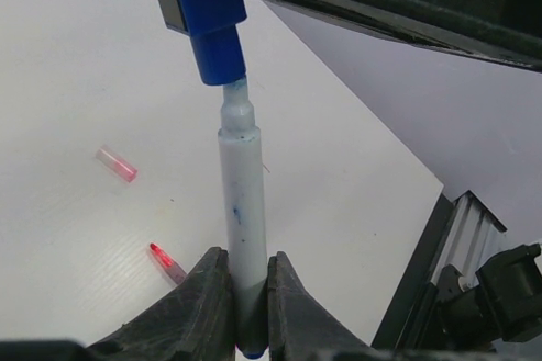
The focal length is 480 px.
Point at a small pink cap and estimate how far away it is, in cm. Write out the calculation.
Pixel: (108, 156)
Opposite edges: (99, 150), (134, 178)
Span in pixels = √((134 - 99)² + (178 - 150)²) = 45 px
Physical span ≈ 4.0 cm
Depth = focal length × physical span / span in pixels = 480 × 4.0 / 45 = 42.7 cm
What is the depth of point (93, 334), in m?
0.344
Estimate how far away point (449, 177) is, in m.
0.802
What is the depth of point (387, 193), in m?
0.668
